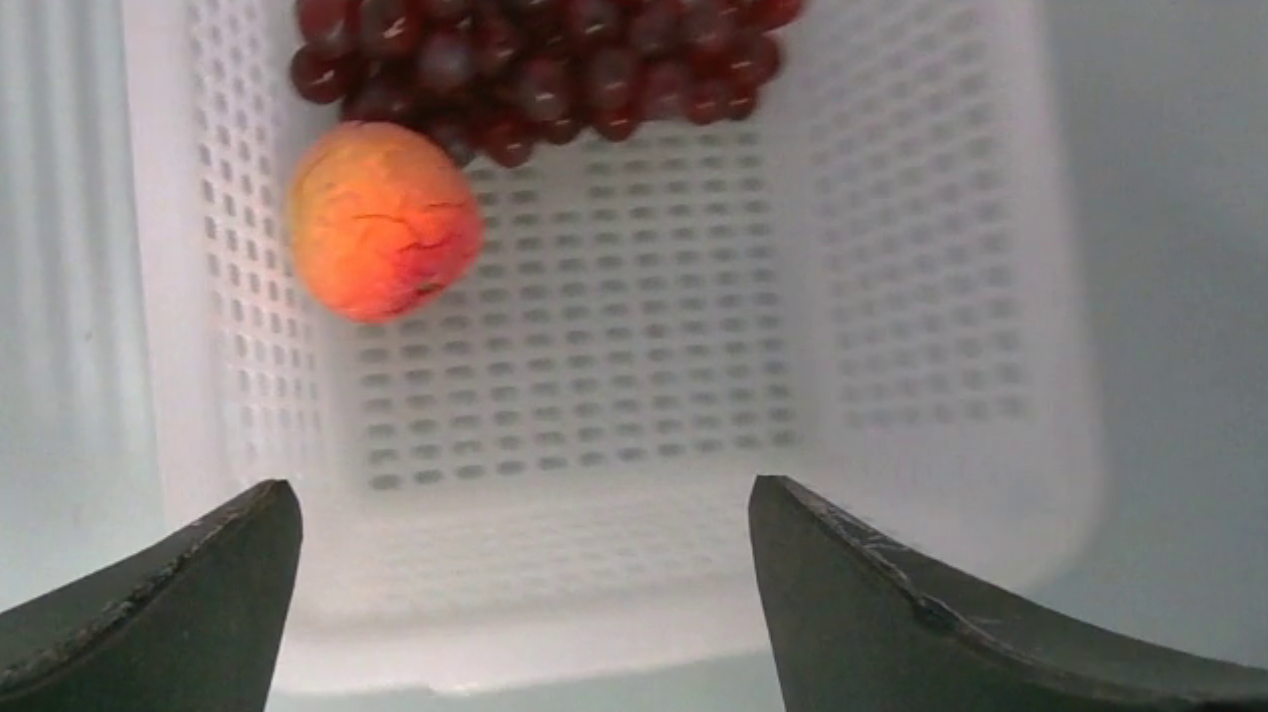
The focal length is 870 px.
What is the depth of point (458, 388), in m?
0.331
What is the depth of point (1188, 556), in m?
0.373
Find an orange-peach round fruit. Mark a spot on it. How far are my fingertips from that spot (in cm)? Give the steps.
Where the fingertips would meet: at (522, 503), depth ≈ 14.9 cm
Orange-peach round fruit: at (382, 221), depth ≈ 26.5 cm
Forward = object depth - fingertip depth = 26.5 - 14.9 = 11.6 cm
Right of the fingertips ≈ -4.4 cm
Down from the fingertips ≈ -7.1 cm
Total distance = √(forward² + right² + down²) = √(11.6² + (-4.4)² + (-7.1)²) = 14.3 cm
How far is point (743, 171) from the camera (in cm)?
35.4
